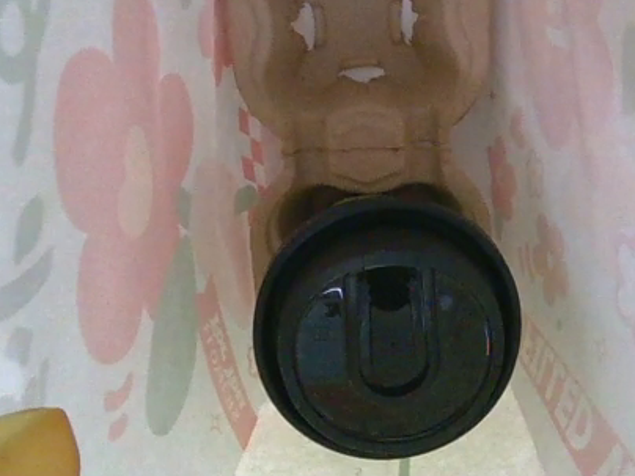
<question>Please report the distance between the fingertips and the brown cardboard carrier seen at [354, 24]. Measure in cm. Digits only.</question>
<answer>23.5</answer>
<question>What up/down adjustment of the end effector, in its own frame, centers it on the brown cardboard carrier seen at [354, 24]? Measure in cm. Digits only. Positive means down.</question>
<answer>-2.1</answer>
